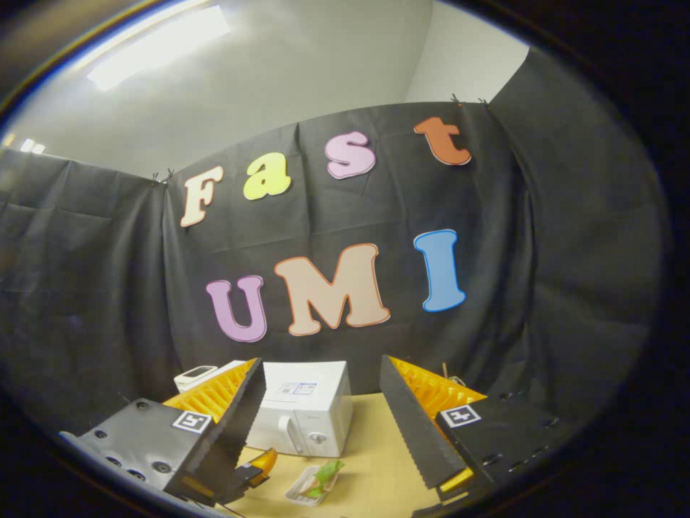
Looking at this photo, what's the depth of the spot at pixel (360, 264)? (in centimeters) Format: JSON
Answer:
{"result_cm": 76.0}
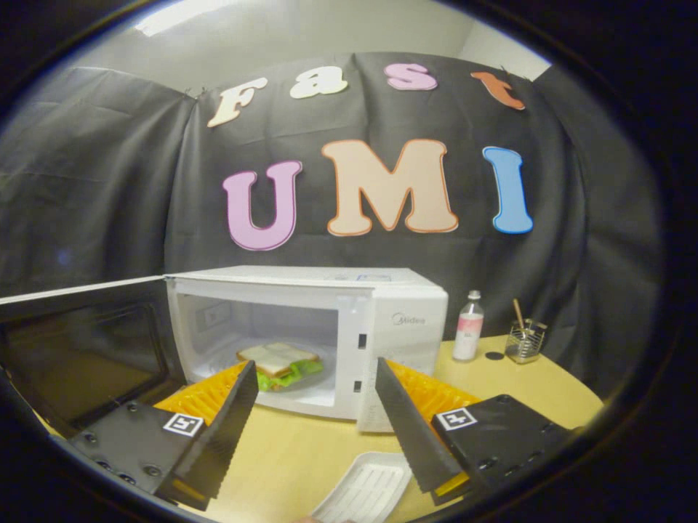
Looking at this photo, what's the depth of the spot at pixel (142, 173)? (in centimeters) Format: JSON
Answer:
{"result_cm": 54.8}
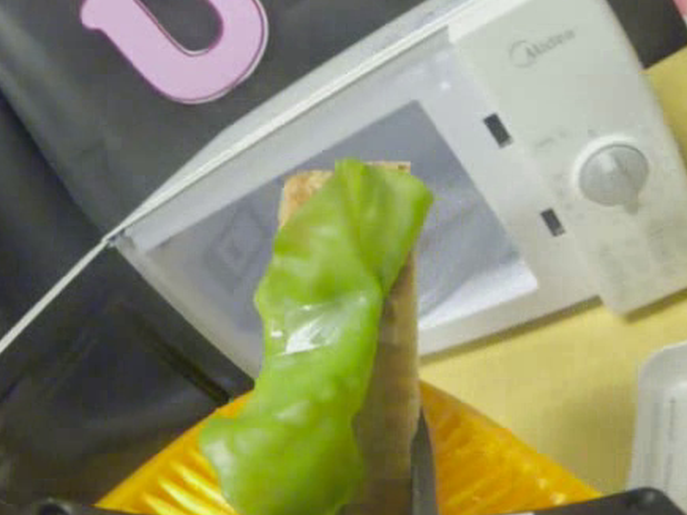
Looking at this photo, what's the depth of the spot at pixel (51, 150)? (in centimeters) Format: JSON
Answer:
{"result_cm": 81.3}
